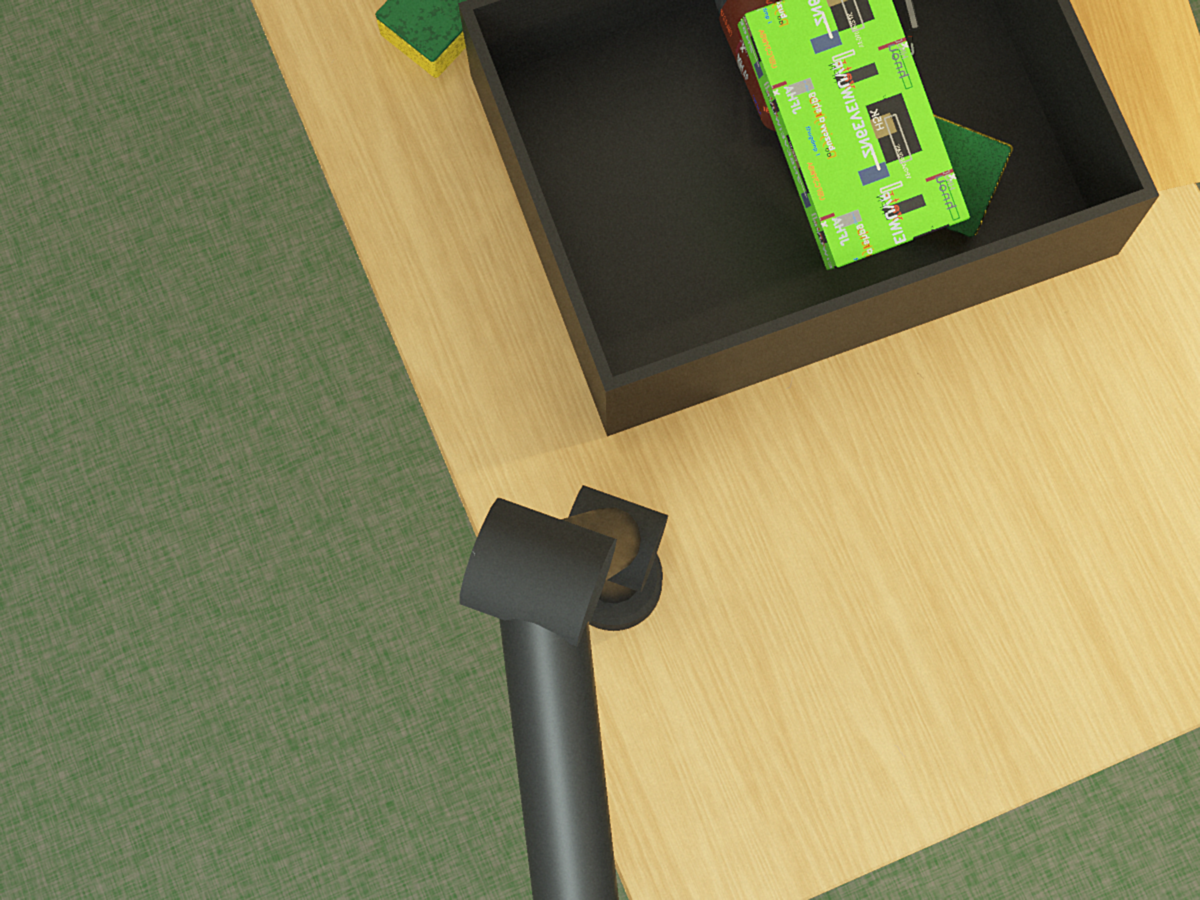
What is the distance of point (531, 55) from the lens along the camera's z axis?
152.5 cm

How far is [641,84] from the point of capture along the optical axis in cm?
153.2

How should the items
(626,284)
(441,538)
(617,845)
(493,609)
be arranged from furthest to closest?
(441,538), (626,284), (617,845), (493,609)

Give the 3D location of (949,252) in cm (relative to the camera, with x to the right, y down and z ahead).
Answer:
(25.7, -14.5, 149.7)

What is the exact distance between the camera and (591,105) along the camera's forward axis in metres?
1.529

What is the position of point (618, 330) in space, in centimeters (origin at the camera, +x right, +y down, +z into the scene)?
(1.3, -8.7, 148.6)

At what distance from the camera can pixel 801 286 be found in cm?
149.2

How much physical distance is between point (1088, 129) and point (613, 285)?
0.356 meters

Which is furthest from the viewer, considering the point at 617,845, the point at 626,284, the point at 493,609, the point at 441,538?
the point at 441,538

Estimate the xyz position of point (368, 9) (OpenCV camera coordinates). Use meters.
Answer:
(-0.176, -0.336, 1.554)

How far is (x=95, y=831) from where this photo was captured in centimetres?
202.8

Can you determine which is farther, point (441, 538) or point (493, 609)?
point (441, 538)

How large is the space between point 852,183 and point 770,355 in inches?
5.14

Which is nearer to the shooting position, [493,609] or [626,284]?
[493,609]

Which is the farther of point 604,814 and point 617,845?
point 617,845

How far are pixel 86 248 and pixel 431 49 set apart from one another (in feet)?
2.613

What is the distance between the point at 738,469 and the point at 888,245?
19.4cm

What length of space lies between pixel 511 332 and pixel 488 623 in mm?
642

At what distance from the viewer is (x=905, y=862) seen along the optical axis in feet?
6.600

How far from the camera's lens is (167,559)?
2094mm

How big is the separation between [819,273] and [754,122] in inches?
5.02

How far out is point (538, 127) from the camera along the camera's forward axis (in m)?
1.525

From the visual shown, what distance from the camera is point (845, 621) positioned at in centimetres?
143.6
